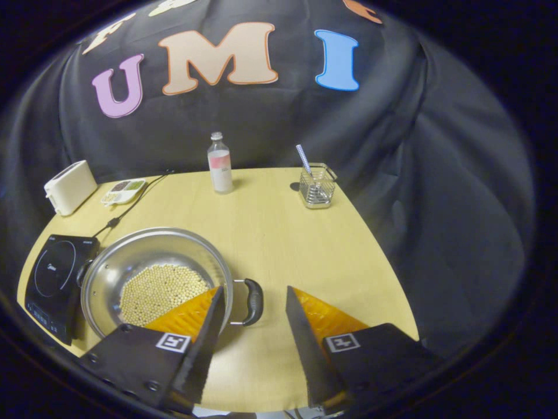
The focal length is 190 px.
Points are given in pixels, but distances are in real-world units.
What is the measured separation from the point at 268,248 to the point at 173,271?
0.648ft

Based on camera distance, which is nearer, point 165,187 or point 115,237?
point 115,237

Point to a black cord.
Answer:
(113, 223)

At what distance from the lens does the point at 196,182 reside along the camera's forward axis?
1.946 feet

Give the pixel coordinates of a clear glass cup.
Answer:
[317,187]

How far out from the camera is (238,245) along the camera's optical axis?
37.5 cm

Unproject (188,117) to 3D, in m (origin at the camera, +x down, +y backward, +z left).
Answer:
(-0.360, -0.509, 0.294)

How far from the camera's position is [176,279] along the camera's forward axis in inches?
11.14

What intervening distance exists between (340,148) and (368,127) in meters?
0.156

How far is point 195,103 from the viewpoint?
0.479 m

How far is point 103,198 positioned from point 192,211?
0.401 metres

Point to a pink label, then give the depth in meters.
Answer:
(219, 160), 0.479 meters

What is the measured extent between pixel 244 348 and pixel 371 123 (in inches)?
32.00

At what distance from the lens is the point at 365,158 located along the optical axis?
691mm

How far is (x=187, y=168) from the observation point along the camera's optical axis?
25.55 inches

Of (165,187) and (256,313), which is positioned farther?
(165,187)

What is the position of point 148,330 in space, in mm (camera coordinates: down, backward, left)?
(66, -55, 60)

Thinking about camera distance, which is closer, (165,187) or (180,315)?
(180,315)

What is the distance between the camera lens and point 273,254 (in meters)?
0.361

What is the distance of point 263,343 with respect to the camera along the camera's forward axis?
209mm

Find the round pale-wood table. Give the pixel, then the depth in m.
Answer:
(292, 245), 0.384 m
